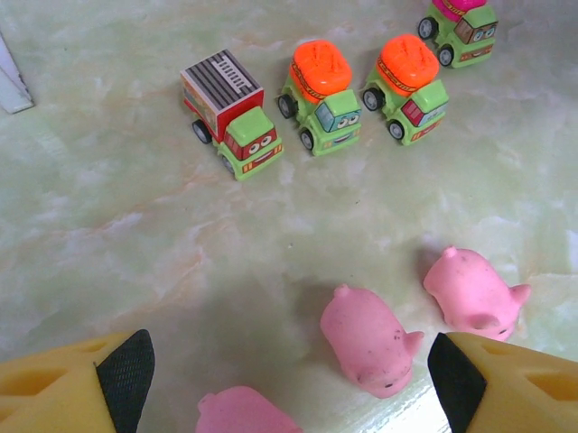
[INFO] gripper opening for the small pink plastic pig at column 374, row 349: 3.1 cm
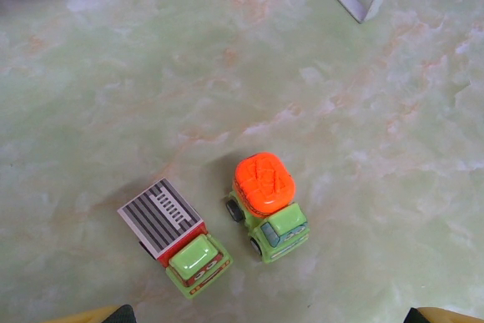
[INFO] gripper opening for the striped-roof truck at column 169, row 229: 2.6 cm
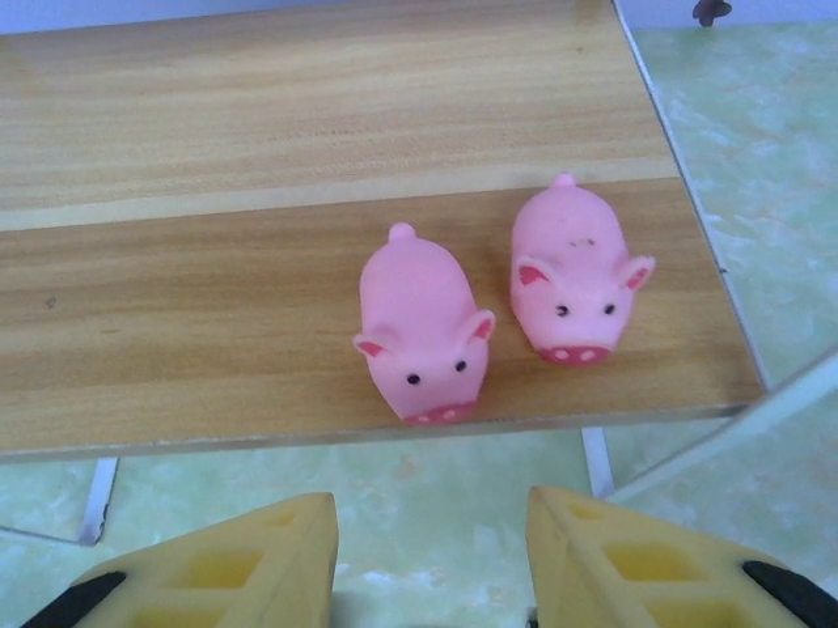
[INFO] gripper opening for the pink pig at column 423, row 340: 3.0 cm
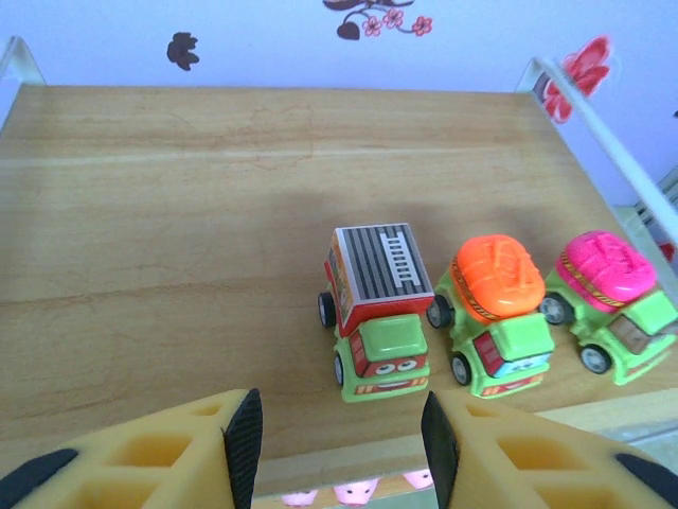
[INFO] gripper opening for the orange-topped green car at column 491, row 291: 3.6 cm
